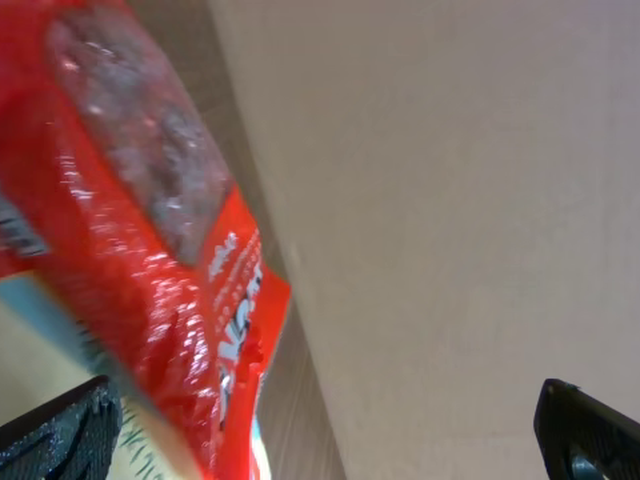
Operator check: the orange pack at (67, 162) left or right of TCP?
left
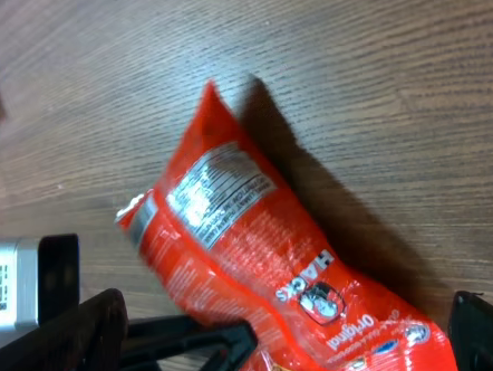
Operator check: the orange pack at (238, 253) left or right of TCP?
left
